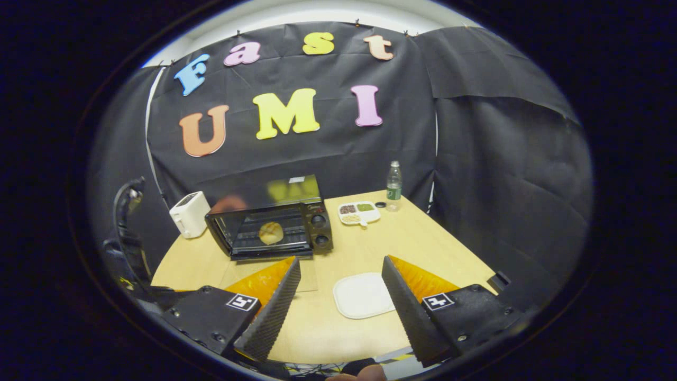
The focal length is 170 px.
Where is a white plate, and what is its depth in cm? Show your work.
Pixel: (370, 216)
Opposite edges: (339, 216), (378, 211)
Apparent size = √((378 − 339)² + (216 − 211)²) = 39 px
Real size ≈ 15.4 cm
Depth = focal length × real size ÷ apparent size = 170 × 15.4 ÷ 39 = 67.1 cm
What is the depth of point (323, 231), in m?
0.455
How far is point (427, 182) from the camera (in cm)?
104.9
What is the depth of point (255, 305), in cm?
6.1
